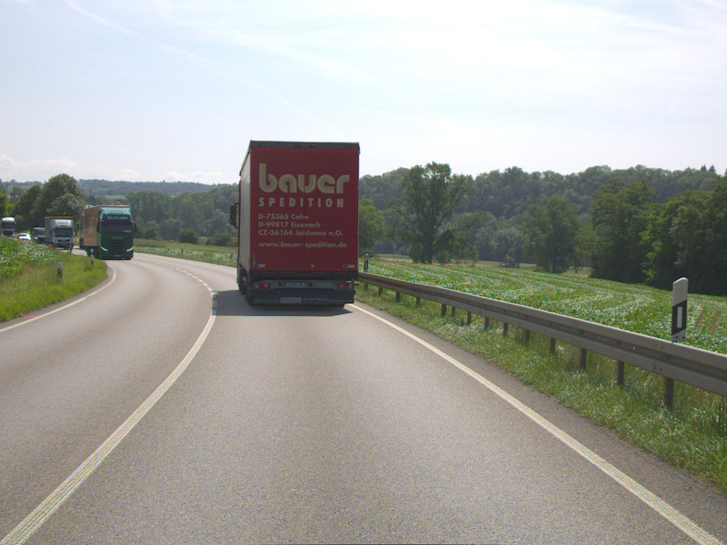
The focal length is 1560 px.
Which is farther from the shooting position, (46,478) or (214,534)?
(46,478)

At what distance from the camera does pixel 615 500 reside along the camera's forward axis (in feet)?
31.0

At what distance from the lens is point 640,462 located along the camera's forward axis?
36.7 feet

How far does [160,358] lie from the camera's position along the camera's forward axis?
809 inches

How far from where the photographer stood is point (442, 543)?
8.01 m

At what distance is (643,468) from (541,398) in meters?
5.01

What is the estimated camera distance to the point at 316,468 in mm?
10648

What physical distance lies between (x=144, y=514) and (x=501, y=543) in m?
2.19

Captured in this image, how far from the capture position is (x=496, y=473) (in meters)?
10.5

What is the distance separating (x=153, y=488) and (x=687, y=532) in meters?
3.34

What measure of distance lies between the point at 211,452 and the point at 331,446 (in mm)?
924

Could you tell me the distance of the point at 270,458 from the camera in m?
11.2

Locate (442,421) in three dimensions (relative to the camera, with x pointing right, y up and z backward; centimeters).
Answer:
(70, -130, -1365)

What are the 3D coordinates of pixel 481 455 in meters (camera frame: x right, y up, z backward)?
(0.87, -1.34, -11.42)

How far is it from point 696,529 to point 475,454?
325 cm

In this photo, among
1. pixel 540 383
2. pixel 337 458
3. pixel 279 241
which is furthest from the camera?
pixel 279 241

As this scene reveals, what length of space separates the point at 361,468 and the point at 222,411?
12.4ft

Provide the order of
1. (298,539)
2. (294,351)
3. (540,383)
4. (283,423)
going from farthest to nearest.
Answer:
1. (294,351)
2. (540,383)
3. (283,423)
4. (298,539)

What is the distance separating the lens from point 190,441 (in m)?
12.1

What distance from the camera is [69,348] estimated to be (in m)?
22.6

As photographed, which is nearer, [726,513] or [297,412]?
[726,513]

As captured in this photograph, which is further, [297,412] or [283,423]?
[297,412]

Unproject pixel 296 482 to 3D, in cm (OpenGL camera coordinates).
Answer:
(-44, -138, -1029)
